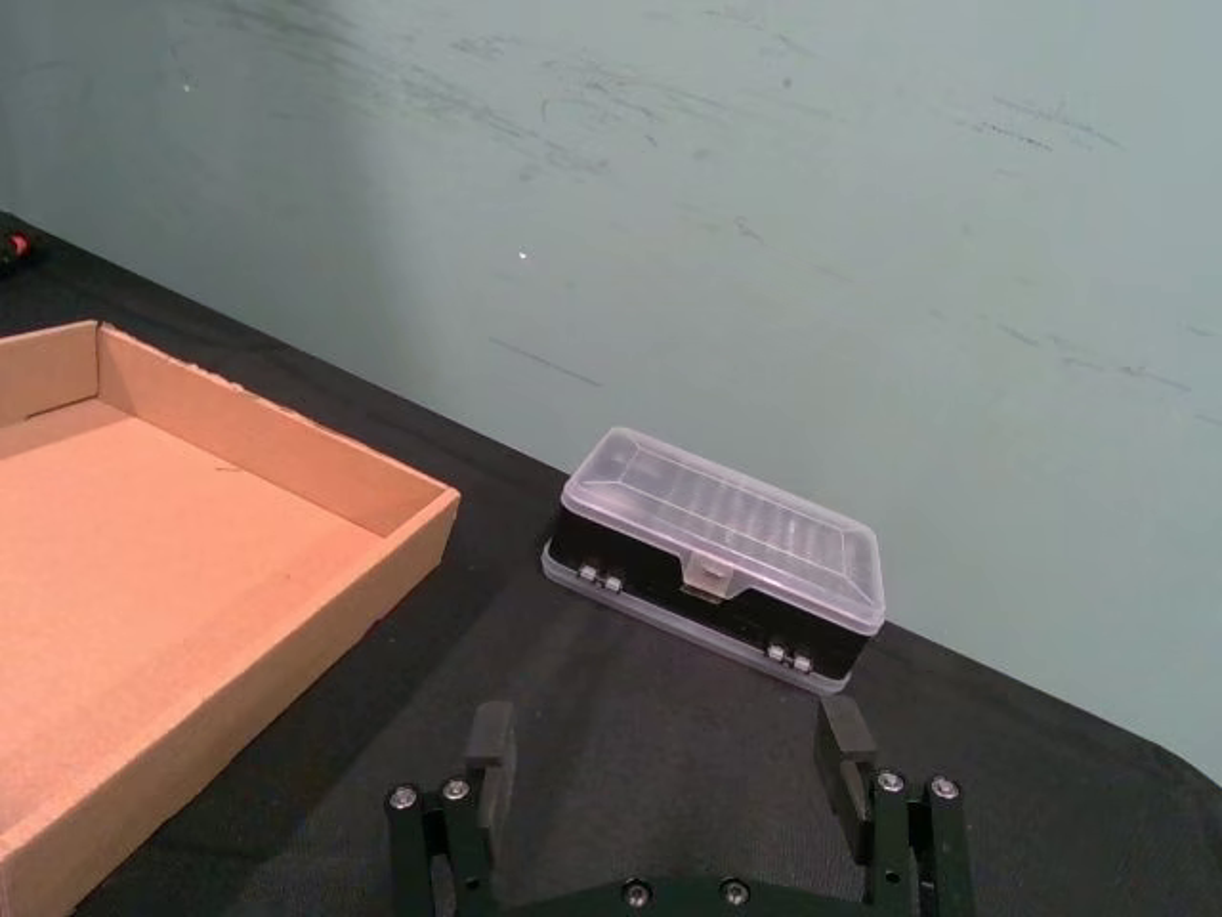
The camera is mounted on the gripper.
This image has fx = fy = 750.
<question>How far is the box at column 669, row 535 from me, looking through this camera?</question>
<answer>337 mm</answer>
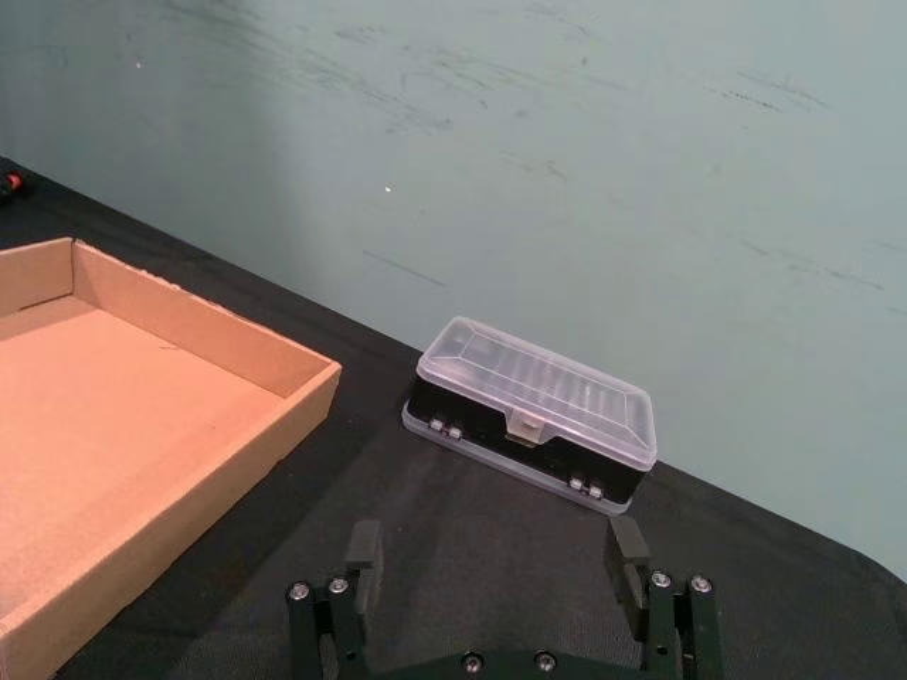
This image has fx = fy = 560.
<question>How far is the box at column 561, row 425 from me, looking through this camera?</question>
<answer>332 mm</answer>
